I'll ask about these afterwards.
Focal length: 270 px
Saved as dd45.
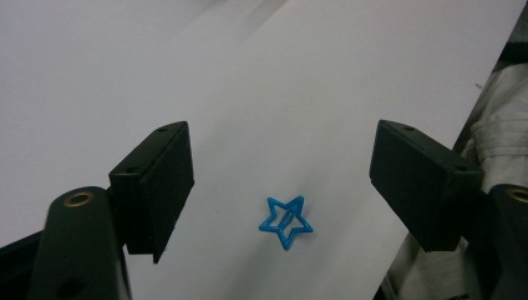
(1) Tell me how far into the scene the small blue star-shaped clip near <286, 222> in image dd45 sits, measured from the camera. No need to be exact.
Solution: Somewhere near 0.16 metres.
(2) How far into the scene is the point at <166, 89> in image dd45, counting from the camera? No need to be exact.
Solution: 0.21 metres from the camera.
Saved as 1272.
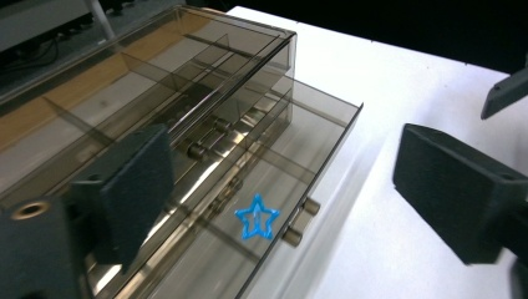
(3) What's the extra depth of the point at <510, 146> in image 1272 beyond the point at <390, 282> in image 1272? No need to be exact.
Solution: My estimate is 0.07 metres.
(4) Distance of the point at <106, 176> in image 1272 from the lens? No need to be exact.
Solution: Looks like 0.06 metres.
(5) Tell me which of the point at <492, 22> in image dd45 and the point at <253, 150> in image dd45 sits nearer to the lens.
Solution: The point at <253, 150> in image dd45 is in front.
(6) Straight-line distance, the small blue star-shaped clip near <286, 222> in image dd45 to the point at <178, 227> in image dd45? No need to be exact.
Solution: About 0.06 metres apart.
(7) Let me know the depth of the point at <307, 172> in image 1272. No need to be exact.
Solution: 0.26 metres or so.
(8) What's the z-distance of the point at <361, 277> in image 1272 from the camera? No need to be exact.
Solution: The camera is 0.20 metres from the point at <361, 277> in image 1272.
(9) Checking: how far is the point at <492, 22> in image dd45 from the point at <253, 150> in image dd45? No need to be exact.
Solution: Estimated: 0.24 metres.
